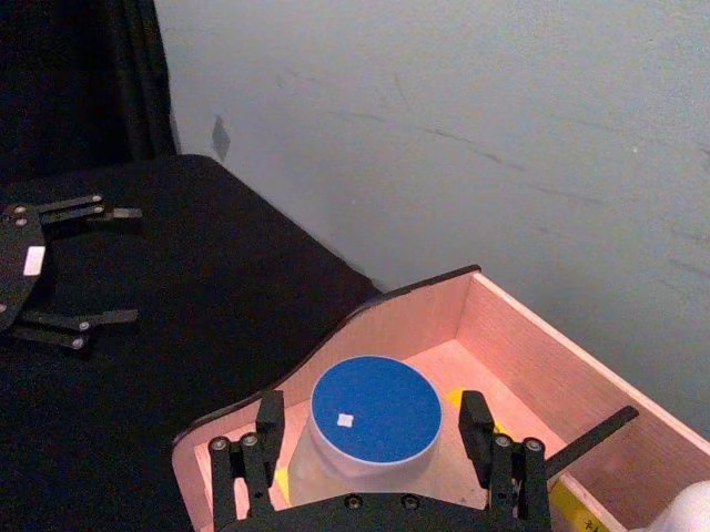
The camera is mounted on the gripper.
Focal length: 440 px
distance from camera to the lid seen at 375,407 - 14.4 centimeters
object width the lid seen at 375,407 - 4.2 centimeters
